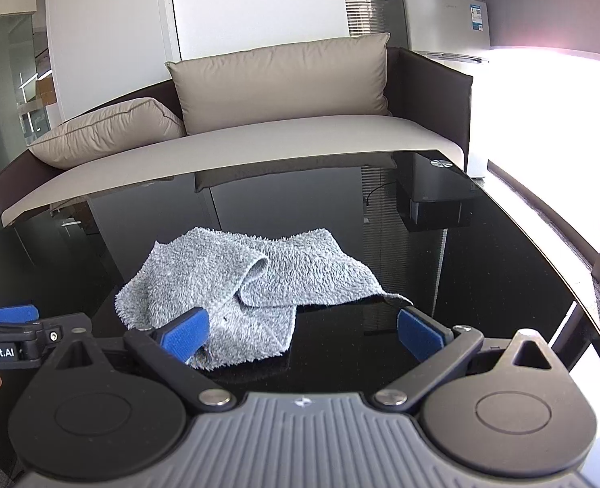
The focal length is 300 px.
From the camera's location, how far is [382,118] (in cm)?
101.9

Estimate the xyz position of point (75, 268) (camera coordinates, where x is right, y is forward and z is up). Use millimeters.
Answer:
(-311, 330, -35)

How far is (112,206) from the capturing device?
0.511 m

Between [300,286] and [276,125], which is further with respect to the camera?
[276,125]

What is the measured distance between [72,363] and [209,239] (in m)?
0.186

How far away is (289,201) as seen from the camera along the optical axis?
396mm

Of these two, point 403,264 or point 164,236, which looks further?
point 164,236

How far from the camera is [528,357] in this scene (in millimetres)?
68

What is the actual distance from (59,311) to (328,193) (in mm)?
376

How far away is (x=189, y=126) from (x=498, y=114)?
1613mm

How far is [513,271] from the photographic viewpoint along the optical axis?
0.222 metres

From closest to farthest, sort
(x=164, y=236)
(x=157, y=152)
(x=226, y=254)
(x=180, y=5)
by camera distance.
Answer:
1. (x=226, y=254)
2. (x=164, y=236)
3. (x=157, y=152)
4. (x=180, y=5)

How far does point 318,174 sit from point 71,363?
44.0 cm

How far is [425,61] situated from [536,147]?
28.62 inches

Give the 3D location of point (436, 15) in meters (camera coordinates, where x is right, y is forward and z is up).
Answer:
(0.647, 1.007, 1.088)

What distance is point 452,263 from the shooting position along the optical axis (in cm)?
24.7

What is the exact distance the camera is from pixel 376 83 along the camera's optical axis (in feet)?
3.605

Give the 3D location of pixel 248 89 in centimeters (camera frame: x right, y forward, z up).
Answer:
(-21.6, 111.4, 63.7)

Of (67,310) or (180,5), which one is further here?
(180,5)

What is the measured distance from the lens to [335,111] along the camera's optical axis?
115.0cm

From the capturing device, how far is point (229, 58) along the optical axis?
109.3 cm

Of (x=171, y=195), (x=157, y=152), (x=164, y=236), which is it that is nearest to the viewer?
(x=164, y=236)

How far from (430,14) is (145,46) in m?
1.512
